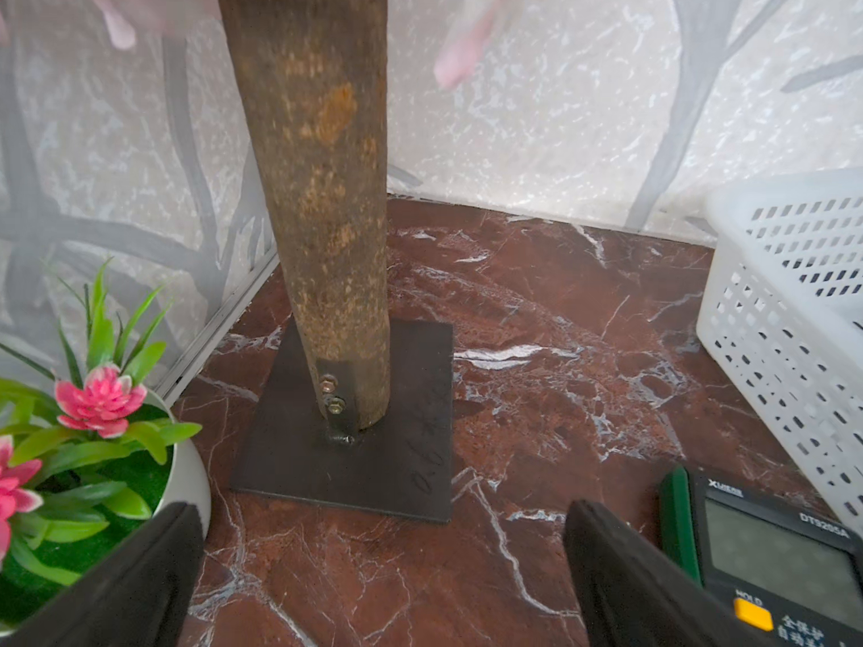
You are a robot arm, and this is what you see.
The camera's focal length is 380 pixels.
Question: Should the TCP slide left or right to align with the white perforated basket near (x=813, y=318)?
Answer: Should be right.

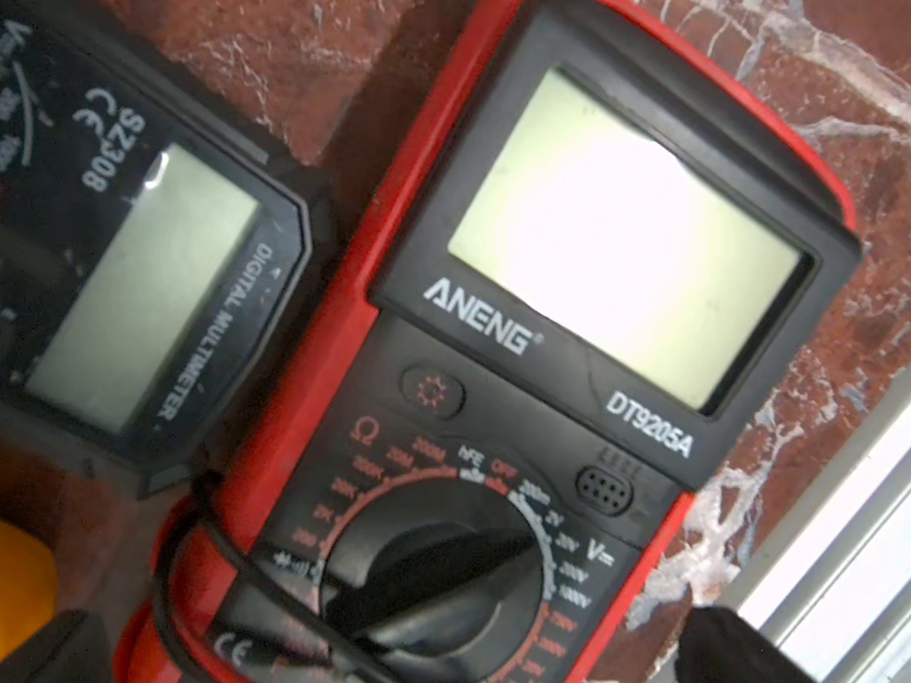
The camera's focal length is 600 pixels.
Question: Should the TCP slide left or right to align with the red-edged multimeter?
Answer: Should be right.

